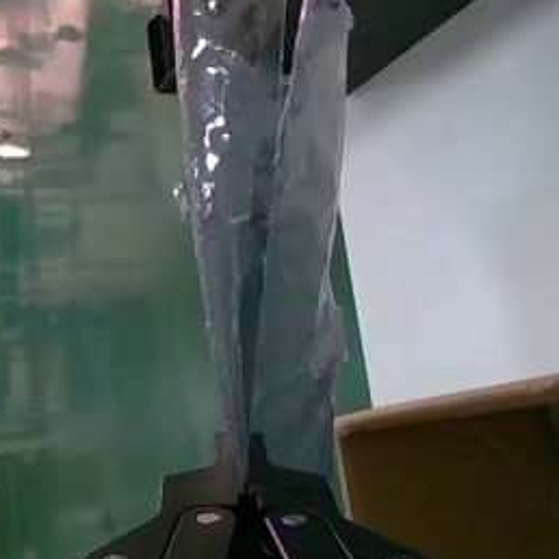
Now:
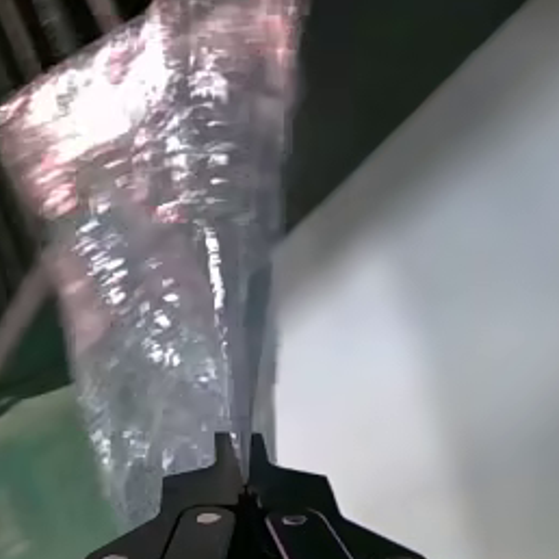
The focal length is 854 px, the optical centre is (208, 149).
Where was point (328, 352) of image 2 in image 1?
[507, 86]
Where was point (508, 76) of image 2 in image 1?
out of view
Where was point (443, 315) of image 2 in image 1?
out of view
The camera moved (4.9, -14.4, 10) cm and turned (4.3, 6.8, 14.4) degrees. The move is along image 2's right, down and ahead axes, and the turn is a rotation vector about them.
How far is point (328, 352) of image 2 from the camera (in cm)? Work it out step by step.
Match in image 1: (507, 86)
Lens distortion: small
Corrected for the turn = (507, 86) rotated by (-4.3, -6.8, -14.4) degrees = (381, 93)
Disparity in y = 93 − 352 = -259 px
Pixels from centre = 93 − 149 = -56 px
Depth = (focal length × move down − pixels from centre × move ahead) / disparity = (854 × (-14.4) − (-56) × 10) / (-259) = (-12297.6 − (-560)) / (-259) = -11737.6 / (-259) = 45.3 cm
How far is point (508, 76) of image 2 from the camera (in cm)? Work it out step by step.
Match in image 1: out of view, so can't triangulate
Depth ≈ 33.9 cm
